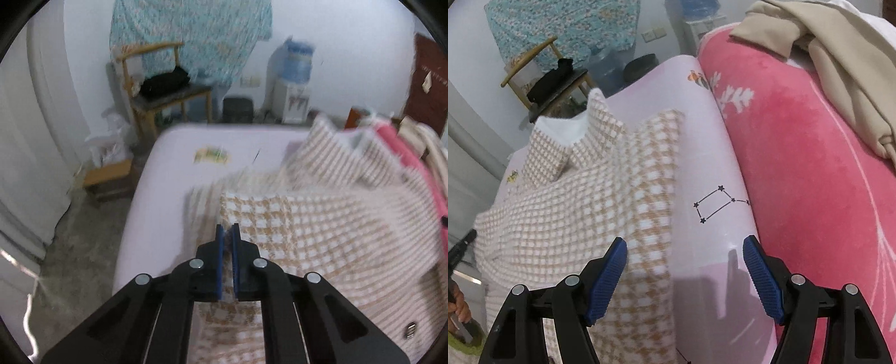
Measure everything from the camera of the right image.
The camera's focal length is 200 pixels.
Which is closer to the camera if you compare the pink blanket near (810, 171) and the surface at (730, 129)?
The pink blanket near (810, 171)
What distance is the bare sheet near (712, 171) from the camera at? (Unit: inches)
8.0 in
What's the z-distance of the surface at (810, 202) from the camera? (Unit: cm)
13.6 cm
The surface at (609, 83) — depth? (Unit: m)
1.366 m
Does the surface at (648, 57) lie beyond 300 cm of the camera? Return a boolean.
False
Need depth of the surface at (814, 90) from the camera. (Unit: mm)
184 mm
